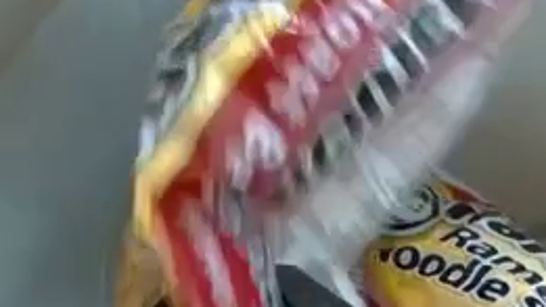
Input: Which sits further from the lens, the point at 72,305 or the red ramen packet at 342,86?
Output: point at 72,305
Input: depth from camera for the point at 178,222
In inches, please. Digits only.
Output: 3
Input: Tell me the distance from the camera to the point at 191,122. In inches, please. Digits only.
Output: 3
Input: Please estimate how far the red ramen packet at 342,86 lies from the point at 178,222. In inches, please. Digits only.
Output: 1
